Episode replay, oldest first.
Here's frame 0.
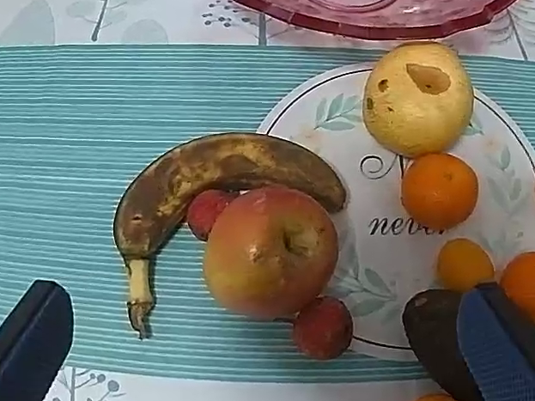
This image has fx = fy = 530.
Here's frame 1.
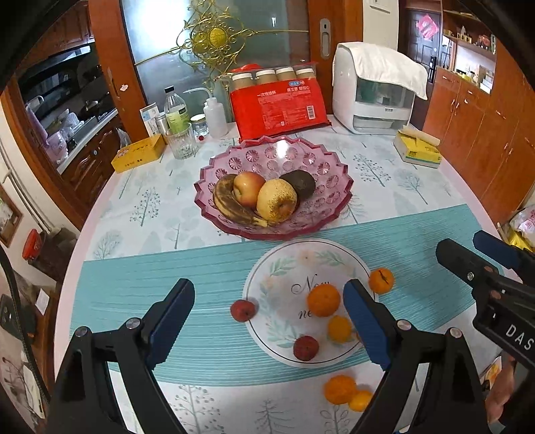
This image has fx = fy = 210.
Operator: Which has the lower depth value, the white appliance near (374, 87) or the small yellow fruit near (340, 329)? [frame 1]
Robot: The small yellow fruit.
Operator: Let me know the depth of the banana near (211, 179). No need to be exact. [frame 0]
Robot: 12 in.
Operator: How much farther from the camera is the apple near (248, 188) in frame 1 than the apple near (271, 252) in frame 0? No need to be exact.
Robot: 4 in.
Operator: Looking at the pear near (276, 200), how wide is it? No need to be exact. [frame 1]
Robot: 3 in.
